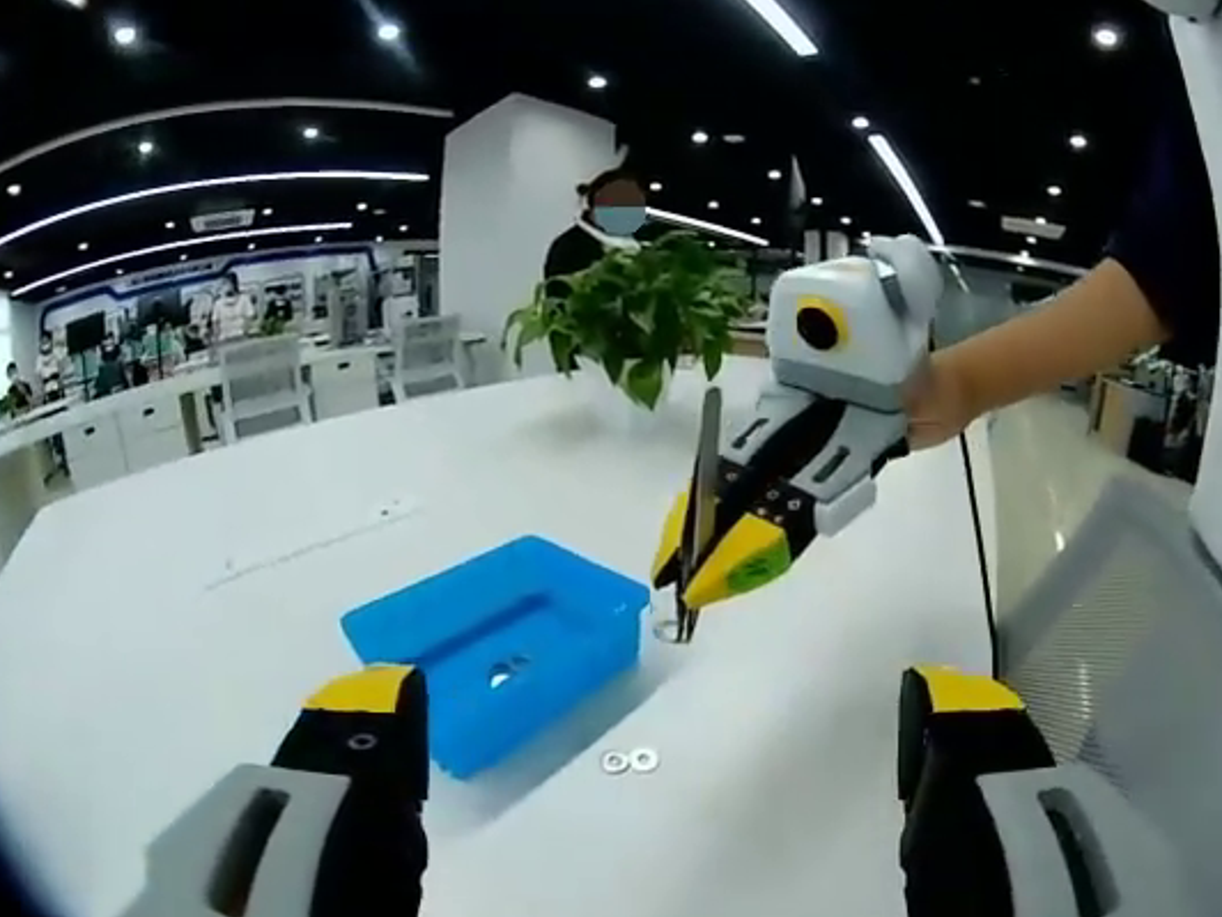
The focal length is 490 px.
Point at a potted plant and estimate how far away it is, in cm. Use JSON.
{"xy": [662, 299], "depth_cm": 69.6}
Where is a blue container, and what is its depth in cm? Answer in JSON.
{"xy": [515, 633], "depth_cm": 31.9}
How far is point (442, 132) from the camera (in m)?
3.371
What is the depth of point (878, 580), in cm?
39.7
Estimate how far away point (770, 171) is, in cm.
423.6
